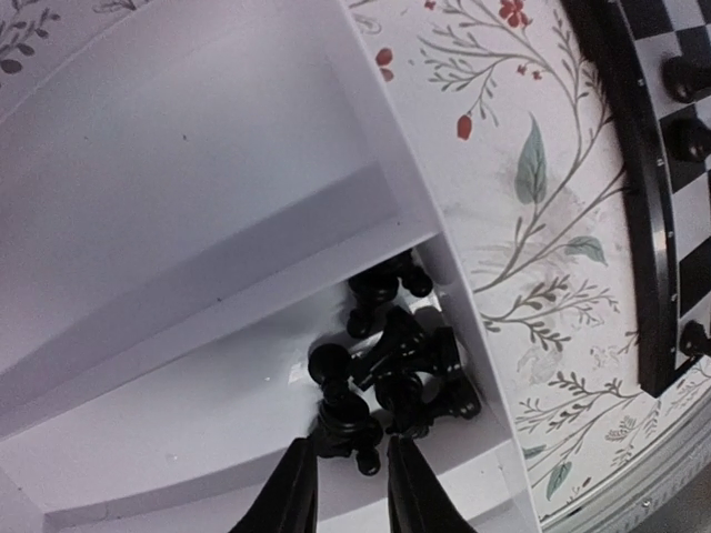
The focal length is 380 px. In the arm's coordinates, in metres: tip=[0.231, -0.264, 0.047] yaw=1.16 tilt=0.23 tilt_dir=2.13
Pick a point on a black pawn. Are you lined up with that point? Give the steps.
Black pawn: at (373, 289)
Where the gripper would land: (341, 391)
Offset right in the image ≈ 0.010 m
Offset up in the image ≈ 0.037 m
Image right, in the arm's axes = (cos(yaw), sin(yaw)) = (cos(1.16), sin(1.16)) = (0.399, 0.917)
Image up, in the arm's axes = (-sin(yaw), cos(yaw)) = (-0.917, 0.399)
Move = offset right × image right + offset up × image up = 0.010 × (0.399, 0.917) + 0.037 × (-0.917, 0.399) = (-0.030, 0.024) m
New position = tip + move = (0.231, -0.264) + (-0.030, 0.024) = (0.201, -0.240) m
Distance to move = √((-0.030)² + 0.024²) = 0.038 m
Lined up (within 0.02 m)? 0.038 ≥ 0.02, so no
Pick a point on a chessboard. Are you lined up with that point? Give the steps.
Chessboard: at (648, 47)
Where the gripper would land: (341, 391)
Offset right in the image ≈ 0.117 m
Offset up in the image ≈ 0.127 m
Image right, in the arm's axes = (cos(yaw), sin(yaw)) = (cos(1.16), sin(1.16)) = (0.399, 0.917)
Image up, in the arm's axes = (-sin(yaw), cos(yaw)) = (-0.917, 0.399)
Move = offset right × image right + offset up × image up = 0.117 × (0.399, 0.917) + 0.127 × (-0.917, 0.399) = (-0.070, 0.158) m
New position = tip + move = (0.231, -0.264) + (-0.070, 0.158) = (0.161, -0.106) m
Distance to move = √((-0.070)² + 0.158²) = 0.173 m
Lined up (within 0.02 m)? 0.173 ≥ 0.02, so no
